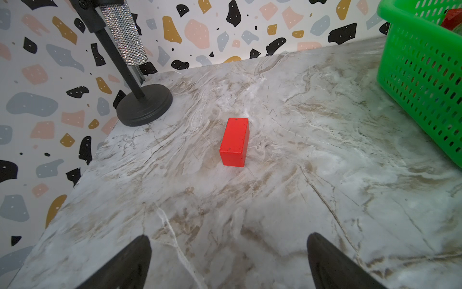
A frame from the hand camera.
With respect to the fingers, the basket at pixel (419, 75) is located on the right.
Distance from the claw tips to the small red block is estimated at eleven centimetres.
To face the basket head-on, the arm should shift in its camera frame up.
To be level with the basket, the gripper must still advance thirteen centimetres.
